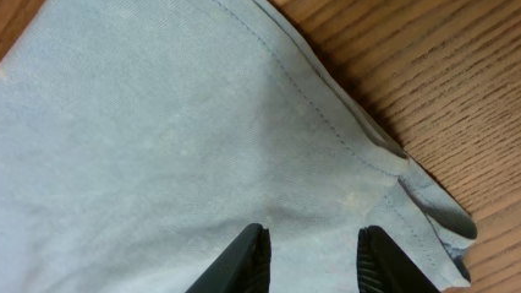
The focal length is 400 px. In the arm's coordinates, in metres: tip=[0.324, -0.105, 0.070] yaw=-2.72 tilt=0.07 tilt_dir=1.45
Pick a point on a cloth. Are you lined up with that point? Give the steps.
Cloth: at (162, 126)
Going straight down, the gripper lands at: (319, 95)
Offset right in the picture ~ -0.069 m
Offset up in the picture ~ -0.017 m
Picture right, in the arm's axes = (cos(yaw), sin(yaw)) = (cos(-2.72), sin(-2.72)) = (-0.912, -0.409)
Picture up, in the arm's axes = (-sin(yaw), cos(yaw)) = (0.409, -0.912)
Move = offset right * picture right + offset up * picture up = -0.069 * (-0.912, -0.409) + (-0.017) * (0.409, -0.912) = (0.056, 0.044) m
New position = tip + move = (0.324, -0.105) + (0.056, 0.044) = (0.380, -0.061) m
Length of the move = sqrt(0.056**2 + 0.044**2) = 0.071 m
Lined up (within 0.02 m)? 0.071 >= 0.02, so no
